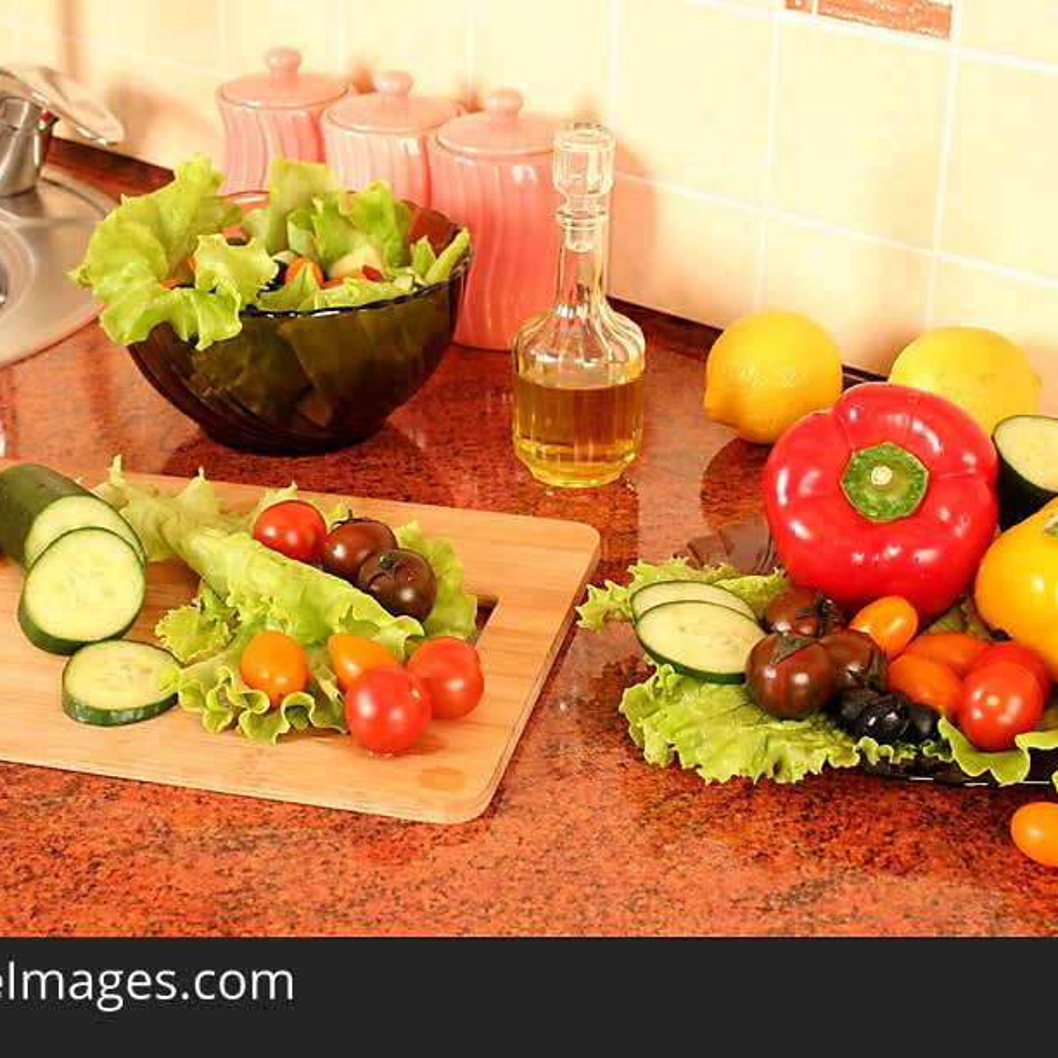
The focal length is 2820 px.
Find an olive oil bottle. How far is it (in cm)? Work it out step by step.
Location: (579, 339)
Edge pixels: (576, 484), (586, 121)
Apparent size = √((586 - 576)² + (484 - 121)²) = 363 px
True size ≈ 18.1 cm
Distance from the camera = focal length × true size / apparent size = 2820 × 18.1 / 363 = 140.6 cm
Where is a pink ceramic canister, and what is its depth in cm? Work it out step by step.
Location: (500, 213)
Edge pixels: (493, 92), (507, 348)
Apparent size = √((507 - 493)² + (348 - 92)²) = 256 px
True size ≈ 13.9 cm
Distance from the camera = focal length × true size / apparent size = 2820 × 13.9 / 256 = 153.1 cm
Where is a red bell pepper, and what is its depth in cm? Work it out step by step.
Location: (884, 498)
Edge pixels: (764, 500), (994, 495)
Apparent size = √((994 - 764)² + (500 - 495)²) = 230 px
True size ≈ 10.3 cm
Distance from the camera = focal length × true size / apparent size = 2820 × 10.3 / 230 = 126.3 cm
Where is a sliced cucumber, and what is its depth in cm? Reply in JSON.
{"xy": [45, 510], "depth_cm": 131.0}
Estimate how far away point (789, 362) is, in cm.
142.8
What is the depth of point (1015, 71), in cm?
139.2
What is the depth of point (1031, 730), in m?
1.178
